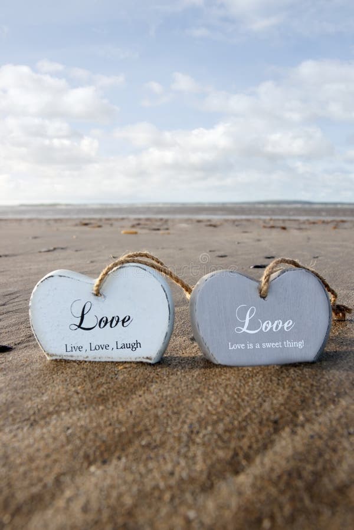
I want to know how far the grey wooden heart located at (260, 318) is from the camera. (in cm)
40.1

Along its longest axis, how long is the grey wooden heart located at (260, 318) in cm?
9.5

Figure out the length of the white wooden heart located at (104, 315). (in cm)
10.0

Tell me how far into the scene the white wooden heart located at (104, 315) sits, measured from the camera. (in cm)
41.2

